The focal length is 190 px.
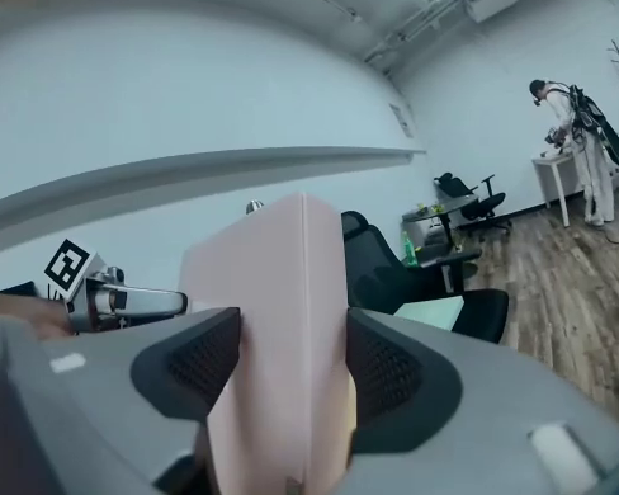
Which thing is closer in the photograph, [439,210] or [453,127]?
[439,210]

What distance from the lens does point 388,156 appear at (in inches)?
80.04

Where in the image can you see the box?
(273, 330)

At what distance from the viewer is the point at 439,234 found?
2.138 m

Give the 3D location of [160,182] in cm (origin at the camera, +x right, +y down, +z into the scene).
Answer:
(-68.4, -28.2, 69.7)

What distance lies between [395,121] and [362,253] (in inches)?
81.82

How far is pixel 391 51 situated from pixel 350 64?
997 millimetres

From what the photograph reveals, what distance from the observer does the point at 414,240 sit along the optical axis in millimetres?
2079

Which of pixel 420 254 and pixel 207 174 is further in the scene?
pixel 420 254

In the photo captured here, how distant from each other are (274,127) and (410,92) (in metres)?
3.138

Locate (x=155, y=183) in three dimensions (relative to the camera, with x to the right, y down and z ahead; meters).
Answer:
(-0.702, -0.273, 0.683)

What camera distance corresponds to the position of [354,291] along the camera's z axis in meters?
0.966

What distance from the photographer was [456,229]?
267.6 cm

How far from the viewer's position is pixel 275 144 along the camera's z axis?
3.046 ft

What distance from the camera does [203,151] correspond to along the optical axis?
0.692m

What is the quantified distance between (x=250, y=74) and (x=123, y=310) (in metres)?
1.372

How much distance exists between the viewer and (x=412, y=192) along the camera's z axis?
2.274 metres

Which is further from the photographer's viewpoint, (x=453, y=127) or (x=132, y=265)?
(x=453, y=127)
